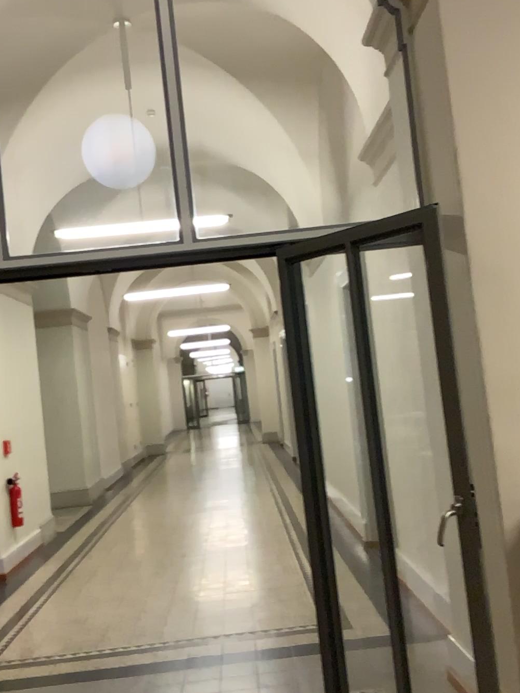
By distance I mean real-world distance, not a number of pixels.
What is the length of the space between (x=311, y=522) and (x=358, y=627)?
4.38ft

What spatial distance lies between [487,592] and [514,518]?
0.30 metres

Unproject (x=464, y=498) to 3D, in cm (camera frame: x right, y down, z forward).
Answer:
(70, 52, 286)

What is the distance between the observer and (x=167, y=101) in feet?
12.1

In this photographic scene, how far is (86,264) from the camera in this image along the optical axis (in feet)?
12.0

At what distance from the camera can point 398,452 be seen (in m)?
4.15

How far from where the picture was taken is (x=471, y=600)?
115 inches

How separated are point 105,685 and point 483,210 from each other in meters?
3.10

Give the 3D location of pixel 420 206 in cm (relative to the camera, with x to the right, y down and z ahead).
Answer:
(59, -51, 304)

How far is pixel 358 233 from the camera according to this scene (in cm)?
316

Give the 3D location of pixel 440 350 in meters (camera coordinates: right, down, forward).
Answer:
(0.63, 0.01, 2.93)

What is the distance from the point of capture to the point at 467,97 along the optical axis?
128 inches

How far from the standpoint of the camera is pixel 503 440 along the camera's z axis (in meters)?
3.20

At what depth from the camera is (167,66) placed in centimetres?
369

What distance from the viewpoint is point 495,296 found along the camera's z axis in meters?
3.22
